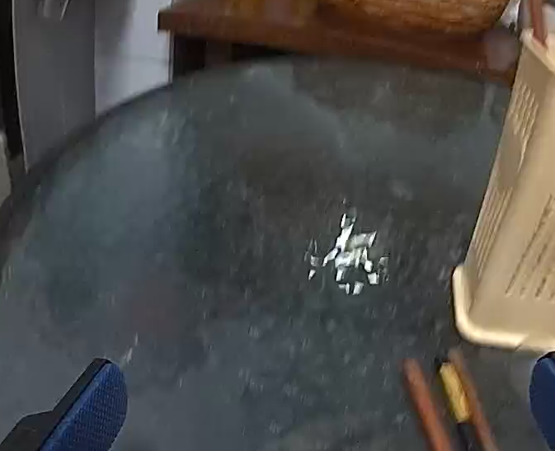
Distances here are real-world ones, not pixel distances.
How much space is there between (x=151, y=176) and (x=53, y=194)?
0.08 meters

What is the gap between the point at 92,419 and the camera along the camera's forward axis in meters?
0.09

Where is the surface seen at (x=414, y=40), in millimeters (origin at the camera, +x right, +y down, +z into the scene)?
(215, -296, 751)

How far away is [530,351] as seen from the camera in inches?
9.97

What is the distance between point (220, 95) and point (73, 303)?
0.30 metres

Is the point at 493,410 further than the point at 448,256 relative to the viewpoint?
No

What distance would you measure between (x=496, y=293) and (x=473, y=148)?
25.8 centimetres

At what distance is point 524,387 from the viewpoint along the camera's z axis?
23.5cm

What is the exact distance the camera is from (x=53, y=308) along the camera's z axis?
10.13 inches

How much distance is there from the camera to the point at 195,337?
254 mm

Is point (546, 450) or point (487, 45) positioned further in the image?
point (487, 45)

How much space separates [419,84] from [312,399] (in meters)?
0.47

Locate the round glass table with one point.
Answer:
(208, 196)

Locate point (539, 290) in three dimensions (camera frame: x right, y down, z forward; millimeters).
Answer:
(135, 35, 236)

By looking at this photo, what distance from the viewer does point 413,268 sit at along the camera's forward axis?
12.26 inches

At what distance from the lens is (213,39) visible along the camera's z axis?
31.26 inches

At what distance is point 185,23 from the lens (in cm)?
78.6
